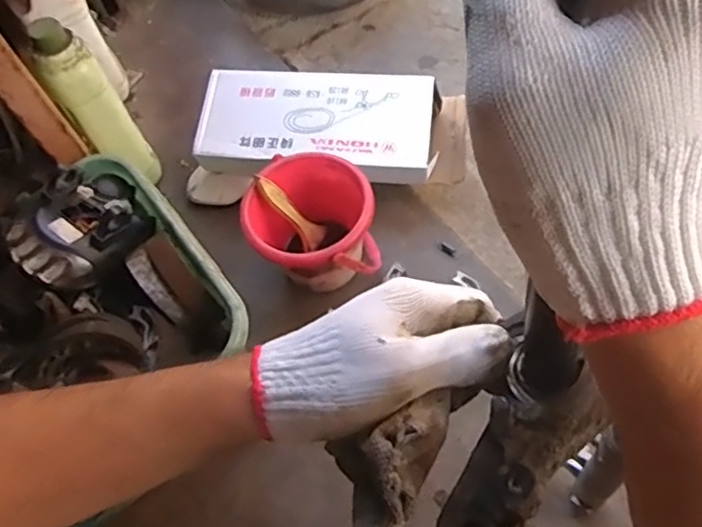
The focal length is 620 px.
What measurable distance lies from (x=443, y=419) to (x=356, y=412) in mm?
45

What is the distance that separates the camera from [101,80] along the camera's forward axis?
760 mm

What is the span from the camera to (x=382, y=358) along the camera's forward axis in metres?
0.291

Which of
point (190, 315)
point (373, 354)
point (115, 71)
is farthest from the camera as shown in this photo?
point (115, 71)

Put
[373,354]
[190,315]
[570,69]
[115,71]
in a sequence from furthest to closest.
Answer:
[115,71], [190,315], [373,354], [570,69]

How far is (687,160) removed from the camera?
0.142 metres

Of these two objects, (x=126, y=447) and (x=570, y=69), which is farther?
(x=126, y=447)

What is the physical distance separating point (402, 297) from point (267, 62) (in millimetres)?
827

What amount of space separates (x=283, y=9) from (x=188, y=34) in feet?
0.669

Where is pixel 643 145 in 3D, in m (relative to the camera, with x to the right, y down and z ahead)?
(0.069, -0.028, 0.140)

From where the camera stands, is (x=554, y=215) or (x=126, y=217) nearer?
(x=554, y=215)

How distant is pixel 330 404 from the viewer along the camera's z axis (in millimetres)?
292

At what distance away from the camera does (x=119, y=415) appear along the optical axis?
0.996 ft

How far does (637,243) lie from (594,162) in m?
0.024

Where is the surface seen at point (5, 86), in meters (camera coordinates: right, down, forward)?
(-0.346, -0.179, 0.639)

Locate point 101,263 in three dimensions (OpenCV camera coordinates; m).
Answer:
(-0.271, -0.001, 0.699)

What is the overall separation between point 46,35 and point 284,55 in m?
0.437

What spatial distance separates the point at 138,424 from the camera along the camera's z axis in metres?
0.303

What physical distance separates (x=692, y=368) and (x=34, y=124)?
71.2 cm

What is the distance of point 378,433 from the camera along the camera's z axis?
291 mm

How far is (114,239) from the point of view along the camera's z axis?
696 millimetres

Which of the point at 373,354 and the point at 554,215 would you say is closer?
the point at 554,215

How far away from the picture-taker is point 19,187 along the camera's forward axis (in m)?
0.755
